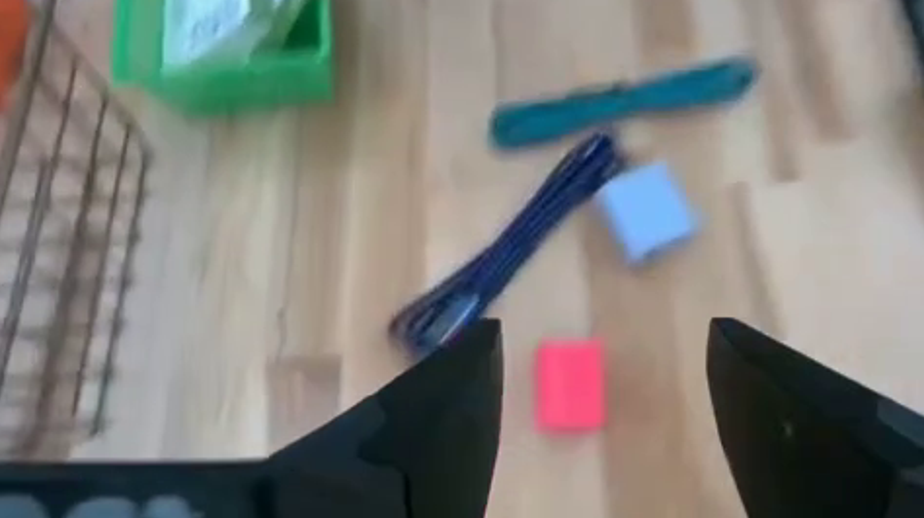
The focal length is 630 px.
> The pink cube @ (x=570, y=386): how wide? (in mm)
Probably around 31 millimetres.
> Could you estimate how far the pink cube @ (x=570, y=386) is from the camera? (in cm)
About 29.7 centimetres from the camera.
